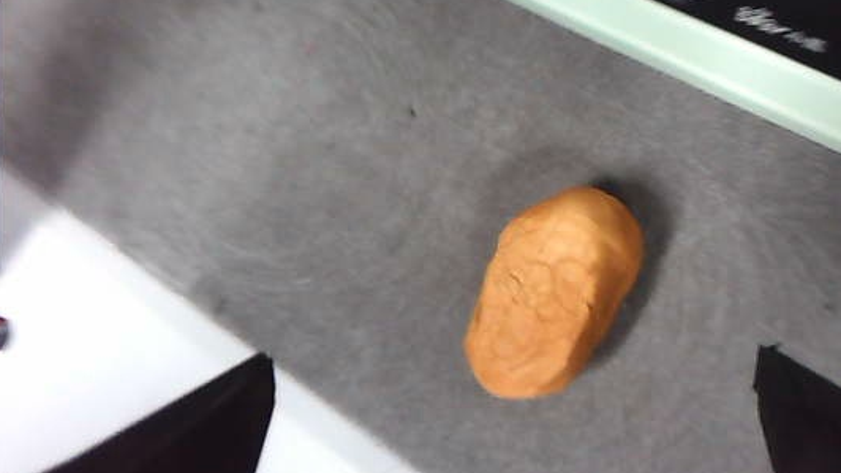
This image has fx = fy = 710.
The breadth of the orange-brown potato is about 54 mm.
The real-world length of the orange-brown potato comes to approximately 90 mm.
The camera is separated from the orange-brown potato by 266 mm.
